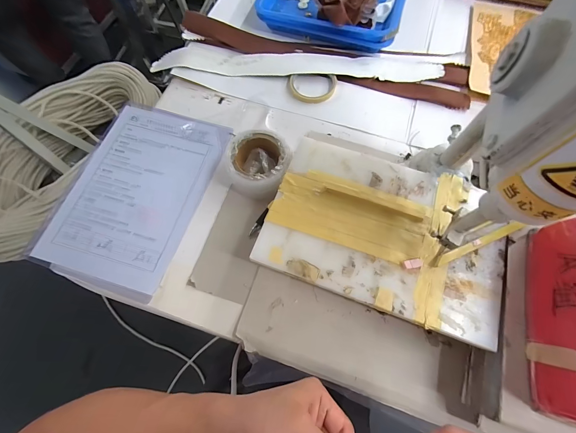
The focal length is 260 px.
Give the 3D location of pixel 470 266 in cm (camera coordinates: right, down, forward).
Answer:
(22.5, 6.2, 32.5)

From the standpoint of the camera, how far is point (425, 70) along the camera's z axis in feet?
1.645

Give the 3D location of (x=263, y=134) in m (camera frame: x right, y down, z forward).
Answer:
(-0.038, -0.128, 0.416)

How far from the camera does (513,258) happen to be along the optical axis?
12.84 inches

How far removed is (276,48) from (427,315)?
533 mm

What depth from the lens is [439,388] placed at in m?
0.336

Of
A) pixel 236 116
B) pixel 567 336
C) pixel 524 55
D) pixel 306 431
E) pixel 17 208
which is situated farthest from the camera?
pixel 17 208

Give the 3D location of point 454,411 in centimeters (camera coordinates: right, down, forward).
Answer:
(20.2, 23.6, 31.9)

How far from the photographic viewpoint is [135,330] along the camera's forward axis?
3.212 ft

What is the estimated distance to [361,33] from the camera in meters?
0.508

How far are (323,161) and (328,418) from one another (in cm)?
30.2

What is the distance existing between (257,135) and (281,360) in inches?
12.83

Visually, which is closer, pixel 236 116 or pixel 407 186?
pixel 407 186

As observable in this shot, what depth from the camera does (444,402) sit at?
1.075 feet

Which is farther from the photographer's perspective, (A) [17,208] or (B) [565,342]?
(A) [17,208]

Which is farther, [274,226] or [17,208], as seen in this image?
[17,208]

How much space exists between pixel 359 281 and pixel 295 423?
0.519 feet

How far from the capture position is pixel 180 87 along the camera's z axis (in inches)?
19.89

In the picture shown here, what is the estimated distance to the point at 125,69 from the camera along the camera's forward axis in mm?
724

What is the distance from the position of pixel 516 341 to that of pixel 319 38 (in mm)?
586

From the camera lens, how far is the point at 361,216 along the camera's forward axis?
0.349 metres

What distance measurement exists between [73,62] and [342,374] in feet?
5.179

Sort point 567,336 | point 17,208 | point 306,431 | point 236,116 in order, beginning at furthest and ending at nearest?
point 17,208 > point 236,116 > point 567,336 > point 306,431
